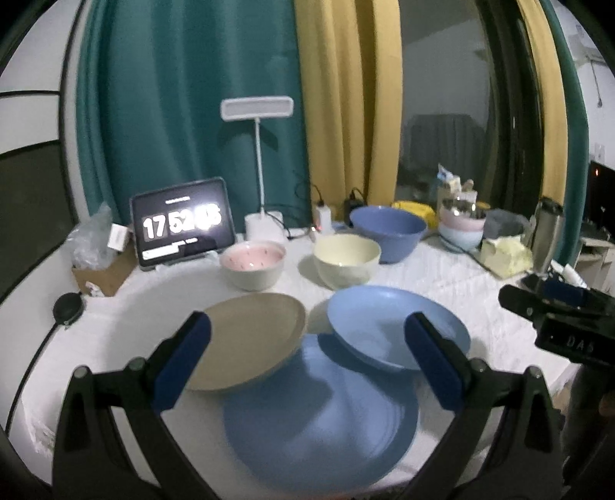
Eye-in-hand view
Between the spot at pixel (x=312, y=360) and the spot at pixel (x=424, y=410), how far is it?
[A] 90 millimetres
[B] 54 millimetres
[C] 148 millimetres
C

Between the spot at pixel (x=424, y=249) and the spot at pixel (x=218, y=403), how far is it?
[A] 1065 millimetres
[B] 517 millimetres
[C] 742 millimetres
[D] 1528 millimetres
B

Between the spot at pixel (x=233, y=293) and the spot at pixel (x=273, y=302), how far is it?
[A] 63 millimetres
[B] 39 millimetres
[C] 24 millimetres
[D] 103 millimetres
D

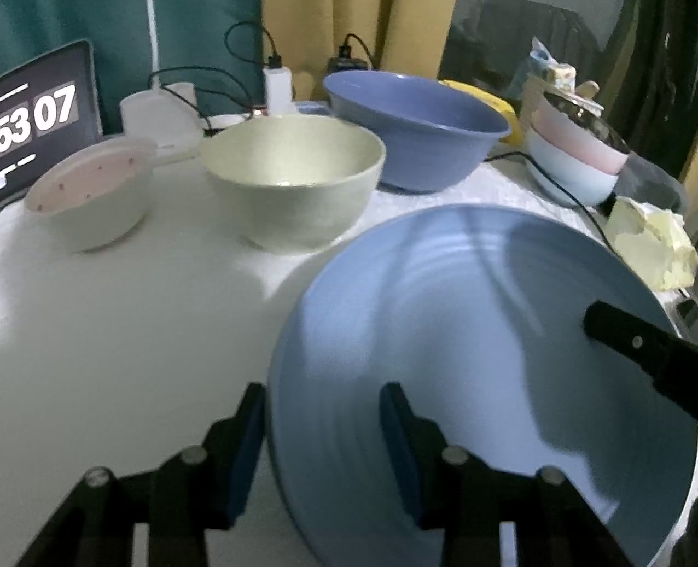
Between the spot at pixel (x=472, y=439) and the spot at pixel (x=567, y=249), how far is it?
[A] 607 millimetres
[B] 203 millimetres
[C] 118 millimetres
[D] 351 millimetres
C

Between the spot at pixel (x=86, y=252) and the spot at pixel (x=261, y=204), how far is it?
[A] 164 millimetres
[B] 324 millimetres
A

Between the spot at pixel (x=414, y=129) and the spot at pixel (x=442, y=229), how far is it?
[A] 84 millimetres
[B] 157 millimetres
A

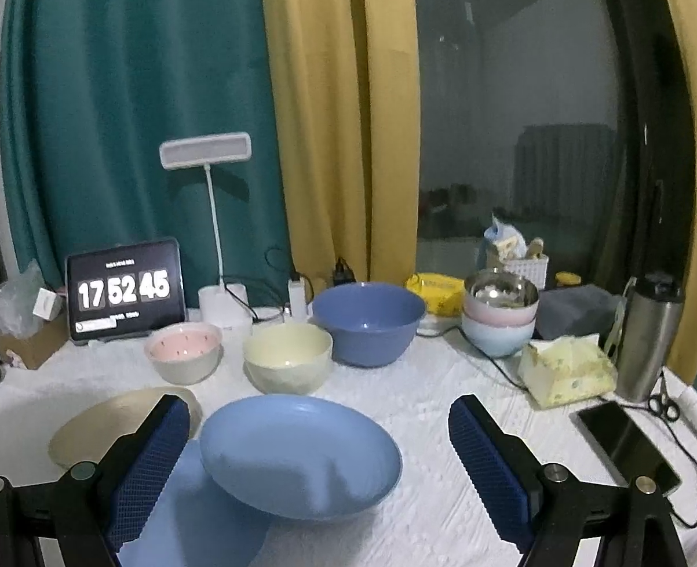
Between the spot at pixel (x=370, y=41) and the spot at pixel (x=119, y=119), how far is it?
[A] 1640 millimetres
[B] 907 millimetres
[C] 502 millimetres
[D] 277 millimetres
C

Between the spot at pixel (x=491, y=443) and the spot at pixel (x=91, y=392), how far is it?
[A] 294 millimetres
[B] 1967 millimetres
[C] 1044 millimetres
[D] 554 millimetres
D

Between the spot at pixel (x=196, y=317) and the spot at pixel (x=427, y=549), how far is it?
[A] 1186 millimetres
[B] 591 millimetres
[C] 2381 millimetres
B

